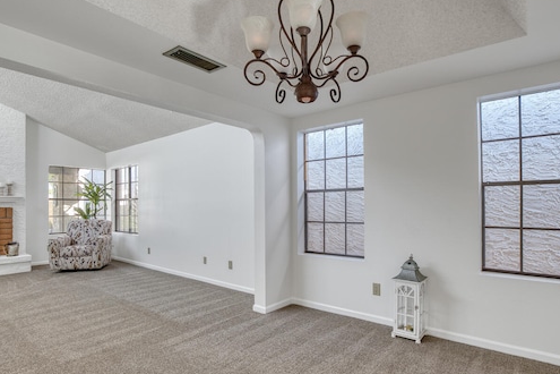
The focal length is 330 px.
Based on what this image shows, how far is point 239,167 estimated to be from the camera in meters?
4.97

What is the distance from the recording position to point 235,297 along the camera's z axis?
14.9 ft

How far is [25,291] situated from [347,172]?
5002mm

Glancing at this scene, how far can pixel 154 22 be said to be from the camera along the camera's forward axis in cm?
221

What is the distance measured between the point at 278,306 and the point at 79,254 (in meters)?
4.53

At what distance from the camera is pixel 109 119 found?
6.53 metres

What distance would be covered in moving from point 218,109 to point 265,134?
0.70m

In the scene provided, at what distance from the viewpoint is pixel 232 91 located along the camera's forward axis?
3.31 meters

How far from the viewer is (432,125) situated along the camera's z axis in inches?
122

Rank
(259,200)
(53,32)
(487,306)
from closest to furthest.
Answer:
(53,32), (487,306), (259,200)

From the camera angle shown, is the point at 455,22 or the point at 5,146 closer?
the point at 455,22

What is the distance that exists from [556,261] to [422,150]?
144cm

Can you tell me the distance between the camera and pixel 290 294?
4.17 m

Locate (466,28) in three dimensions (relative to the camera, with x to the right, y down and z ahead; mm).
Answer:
(1340, -1123, 2324)

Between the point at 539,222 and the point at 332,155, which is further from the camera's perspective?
the point at 332,155

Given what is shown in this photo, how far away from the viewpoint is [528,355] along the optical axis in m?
2.47

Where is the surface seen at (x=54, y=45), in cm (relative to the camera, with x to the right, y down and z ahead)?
(-152, -95, 243)

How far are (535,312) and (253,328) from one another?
2.55 metres

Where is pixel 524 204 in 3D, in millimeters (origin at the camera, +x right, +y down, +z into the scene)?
(2094, 151, 2653)

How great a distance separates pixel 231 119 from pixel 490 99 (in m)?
2.50

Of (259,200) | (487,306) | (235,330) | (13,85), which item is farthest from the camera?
(13,85)

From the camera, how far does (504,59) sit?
250 cm
